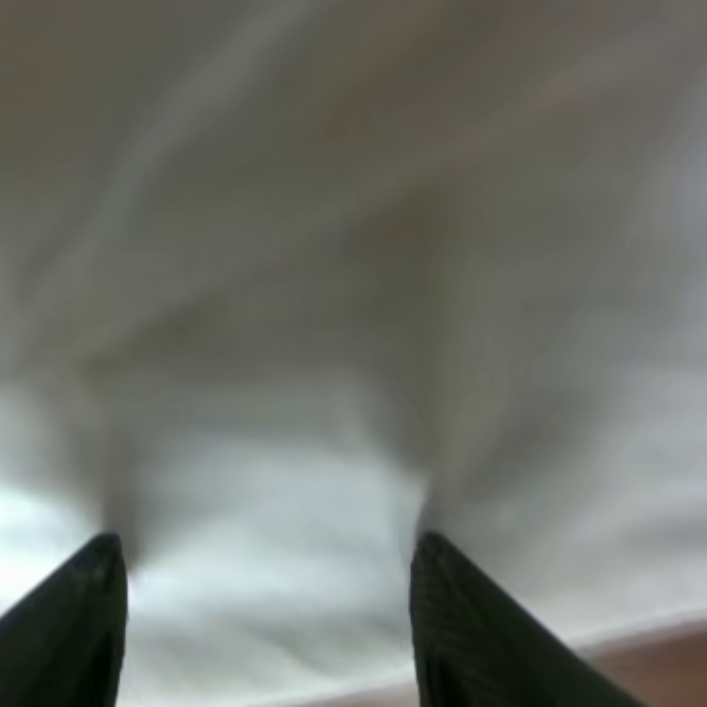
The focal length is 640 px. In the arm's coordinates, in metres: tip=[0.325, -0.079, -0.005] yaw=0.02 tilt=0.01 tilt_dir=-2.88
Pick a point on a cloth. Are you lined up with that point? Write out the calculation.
Cloth: pixel (234, 297)
Where the gripper would land: (267, 542)
Error right in the image ≈ -0.004 m
Error up in the image ≈ 0.042 m
Image right, in the arm's axes = (cos(yaw), sin(yaw)) = (cos(0.02), sin(0.02)) = (1.000, 0.020)
Image up, in the arm's axes = (-sin(yaw), cos(yaw)) = (-0.020, 1.000)
Move = error right × image right + error up × image up = -0.004 × (1.000, 0.020) + 0.042 × (-0.020, 1.000) = (-0.005, 0.042) m
New position = tip + move = (0.325, -0.079) + (-0.005, 0.042) = (0.320, -0.037) m
Length of the move = √((-0.005)² + 0.042²) = 0.042 m
Lined up (within 0.02 m)? 0.042 ≥ 0.02, so no
